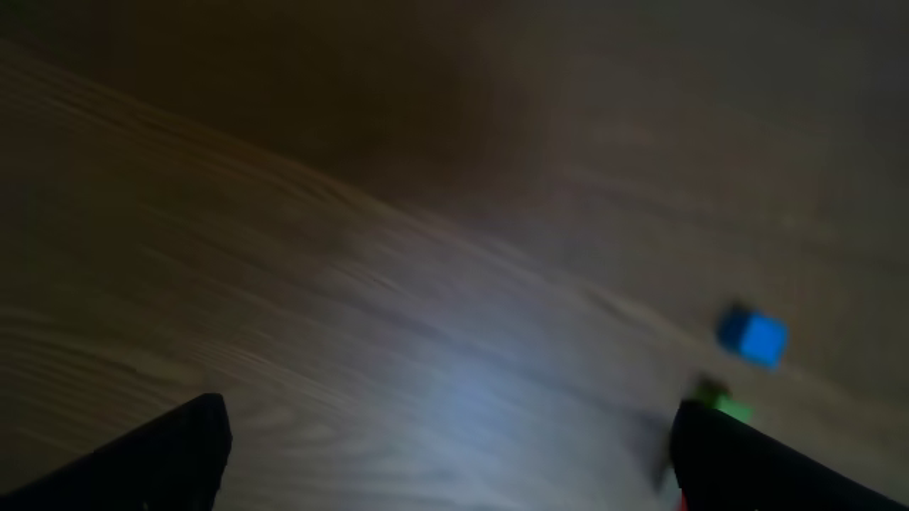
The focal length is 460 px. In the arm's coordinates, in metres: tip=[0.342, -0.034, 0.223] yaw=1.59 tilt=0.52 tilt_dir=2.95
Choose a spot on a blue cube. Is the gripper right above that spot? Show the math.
Blue cube: at (753, 334)
Going straight down, the gripper lands at: (427, 318)
Error right in the picture ≈ 0.226 m
Error up in the picture ≈ -0.007 m
Picture right, in the arm's axes = (cos(yaw), sin(yaw)) = (cos(1.59), sin(1.59)) = (-0.019, 1.000)
Picture up, in the arm's axes = (-sin(yaw), cos(yaw)) = (-1.000, -0.019)
Move = error right × picture right + error up × picture up = 0.226 × (-0.019, 1.000) + (-0.007) × (-1.000, -0.019) = (0.003, 0.226) m
Target = tip + move = (0.342, -0.034) + (0.003, 0.226) = (0.345, 0.192) m
Distance to move = √(0.003² + 0.226²) = 0.226 m
Lined up (within 0.02 m)? 0.226 ≥ 0.02, so no
